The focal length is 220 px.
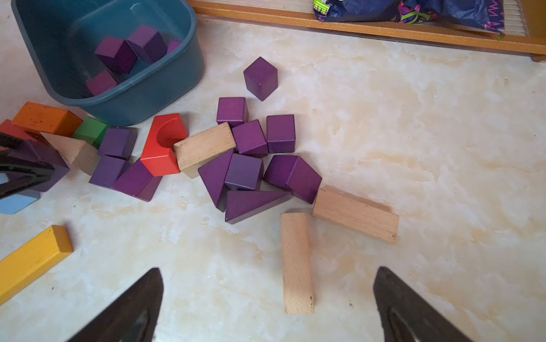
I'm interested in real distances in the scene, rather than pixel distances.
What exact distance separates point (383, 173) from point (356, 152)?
0.034m

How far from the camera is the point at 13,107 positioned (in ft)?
0.899

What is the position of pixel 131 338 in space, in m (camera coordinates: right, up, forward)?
(-0.053, -0.058, 0.084)

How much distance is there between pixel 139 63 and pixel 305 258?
1.029ft

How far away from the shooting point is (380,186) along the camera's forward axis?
0.756 feet

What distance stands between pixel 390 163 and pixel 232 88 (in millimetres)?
204

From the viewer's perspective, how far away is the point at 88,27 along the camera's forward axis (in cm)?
31.7

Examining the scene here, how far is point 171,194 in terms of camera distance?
233 millimetres

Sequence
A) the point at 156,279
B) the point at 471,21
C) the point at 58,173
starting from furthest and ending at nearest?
1. the point at 471,21
2. the point at 58,173
3. the point at 156,279

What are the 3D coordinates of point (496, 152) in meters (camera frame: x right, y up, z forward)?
(0.237, 0.019, 0.239)

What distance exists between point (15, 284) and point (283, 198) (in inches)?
9.95

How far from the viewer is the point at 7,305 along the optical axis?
203mm

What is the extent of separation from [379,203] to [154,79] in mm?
259

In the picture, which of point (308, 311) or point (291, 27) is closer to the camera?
point (308, 311)

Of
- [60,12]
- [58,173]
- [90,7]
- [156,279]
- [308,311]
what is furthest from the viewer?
[90,7]

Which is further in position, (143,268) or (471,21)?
(471,21)

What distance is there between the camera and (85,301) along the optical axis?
0.203 meters

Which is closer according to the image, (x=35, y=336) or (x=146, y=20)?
(x=35, y=336)

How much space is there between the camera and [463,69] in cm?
27.4

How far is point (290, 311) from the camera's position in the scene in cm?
18.5

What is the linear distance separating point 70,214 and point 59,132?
0.087m

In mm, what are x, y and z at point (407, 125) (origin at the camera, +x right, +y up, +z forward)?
(153, 49, 252)

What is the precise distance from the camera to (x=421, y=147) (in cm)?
24.3
